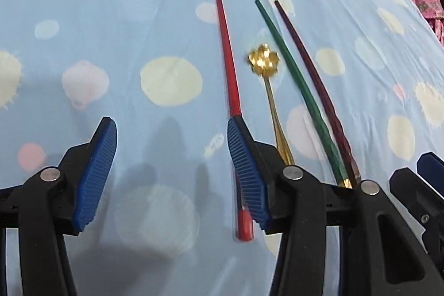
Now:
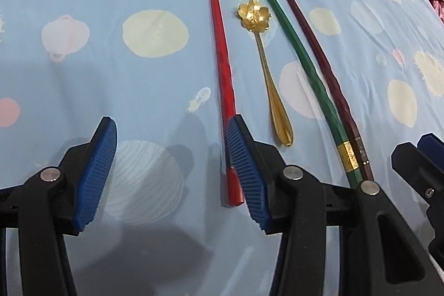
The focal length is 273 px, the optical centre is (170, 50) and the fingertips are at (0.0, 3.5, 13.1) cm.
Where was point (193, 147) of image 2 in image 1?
[207, 190]
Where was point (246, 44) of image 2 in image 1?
[256, 91]
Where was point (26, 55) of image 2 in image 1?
[47, 100]
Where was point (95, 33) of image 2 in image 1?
[114, 80]
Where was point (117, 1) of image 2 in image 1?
[133, 46]
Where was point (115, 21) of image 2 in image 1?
[132, 68]
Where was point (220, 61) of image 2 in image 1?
[232, 107]
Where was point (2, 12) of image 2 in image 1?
[20, 54]
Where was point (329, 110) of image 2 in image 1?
[331, 151]
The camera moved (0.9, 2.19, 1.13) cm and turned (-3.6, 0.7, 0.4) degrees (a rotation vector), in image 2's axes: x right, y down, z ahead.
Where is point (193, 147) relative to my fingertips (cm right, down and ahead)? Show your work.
In image 1: (207, 190)
Lens distortion: too large to triangulate
Depth by eye ≈ 14.3 cm
Right of the camera ≈ 1.2 cm
Down from the camera ≈ 5.4 cm
Offset = (right, down, depth) − fingertips = (1.2, 5.4, 14.3) − (0.0, 3.5, 13.1) = (1.2, 1.9, 1.2) cm
Would closing now pinch that exact spot? no
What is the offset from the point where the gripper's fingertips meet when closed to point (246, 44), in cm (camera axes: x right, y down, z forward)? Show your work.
In image 1: (256, 91)
Lens distortion: small
Without the rotation = (256, 91) rotated by (3.6, -0.7, -0.4) degrees = (252, 73)
Disparity in y = 73 − 44 = 29 px
Pixels from centre = 73 − 50 = 23 px
Depth = (focal length × move down − pixels from centre × move ahead) ÷ disparity = (273 × 2.19 − 23 × 1.13) ÷ 29 = (597.87 − 25.99) ÷ 29 = 571.88 ÷ 29 = 19.7 cm
Right of the camera = (x − centre x) × depth ÷ focal length = (246 − 170) × 19.7 ÷ 273 = 5.5 cm
Down from the camera = (y − centre y) × depth ÷ focal length = (44 − 50) × 19.7 ÷ 273 = -0.4 cm
Offset = (right, down, depth) − fingertips = (5.5, -0.4, 19.7) − (0.0, 3.5, 13.1) = (5.5, -3.9, 6.6) cm
Would closing now pinch that exact spot? no
